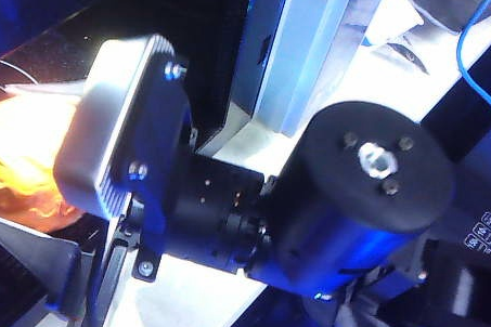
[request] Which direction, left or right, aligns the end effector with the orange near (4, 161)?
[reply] left
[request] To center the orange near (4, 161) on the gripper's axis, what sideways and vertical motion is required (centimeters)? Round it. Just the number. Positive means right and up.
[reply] (-9, -6)
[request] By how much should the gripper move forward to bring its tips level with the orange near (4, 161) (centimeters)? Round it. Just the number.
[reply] 13
